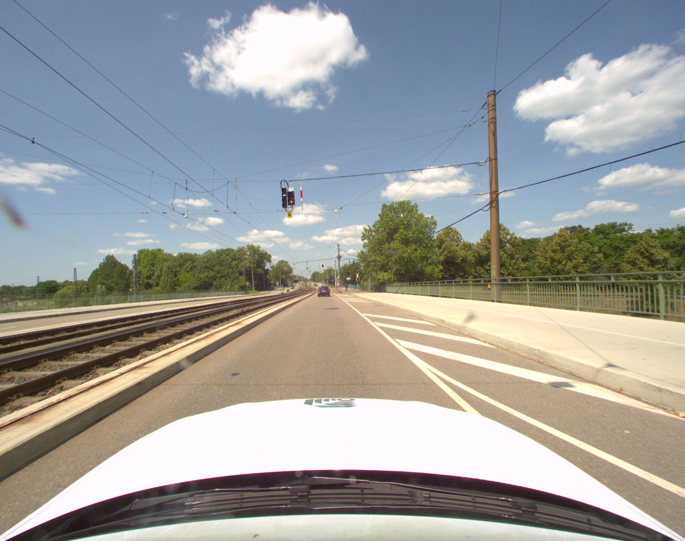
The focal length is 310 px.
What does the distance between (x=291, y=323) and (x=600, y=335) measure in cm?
899

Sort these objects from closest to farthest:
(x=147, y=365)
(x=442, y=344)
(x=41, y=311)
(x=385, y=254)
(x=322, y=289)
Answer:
(x=147, y=365) → (x=442, y=344) → (x=41, y=311) → (x=322, y=289) → (x=385, y=254)

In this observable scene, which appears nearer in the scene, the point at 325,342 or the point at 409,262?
the point at 325,342

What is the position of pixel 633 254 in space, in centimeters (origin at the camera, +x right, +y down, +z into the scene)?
(2815, -148, 3213)

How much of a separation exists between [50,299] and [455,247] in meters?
56.7

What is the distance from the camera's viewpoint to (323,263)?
216ft

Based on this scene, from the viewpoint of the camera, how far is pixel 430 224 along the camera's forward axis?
49.5 m

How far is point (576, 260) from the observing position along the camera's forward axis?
45969 millimetres

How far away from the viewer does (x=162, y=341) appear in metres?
7.28

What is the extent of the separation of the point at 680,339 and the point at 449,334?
433cm

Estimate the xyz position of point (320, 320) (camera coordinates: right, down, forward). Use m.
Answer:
(-0.95, 2.02, 12.76)

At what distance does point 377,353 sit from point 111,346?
21.0ft

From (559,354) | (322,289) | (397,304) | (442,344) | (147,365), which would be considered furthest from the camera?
(322,289)

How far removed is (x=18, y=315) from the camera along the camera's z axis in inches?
690

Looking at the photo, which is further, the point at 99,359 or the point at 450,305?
the point at 450,305

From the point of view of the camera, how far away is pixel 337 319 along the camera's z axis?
12.9 m

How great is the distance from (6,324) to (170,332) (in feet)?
39.0

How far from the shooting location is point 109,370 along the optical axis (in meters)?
4.96

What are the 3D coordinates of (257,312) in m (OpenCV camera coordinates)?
(-4.01, 1.95, 14.40)

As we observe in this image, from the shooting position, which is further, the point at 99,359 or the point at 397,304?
the point at 397,304

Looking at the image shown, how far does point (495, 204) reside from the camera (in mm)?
17325

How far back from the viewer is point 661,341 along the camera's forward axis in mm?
6020

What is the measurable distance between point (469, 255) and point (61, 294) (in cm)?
5724
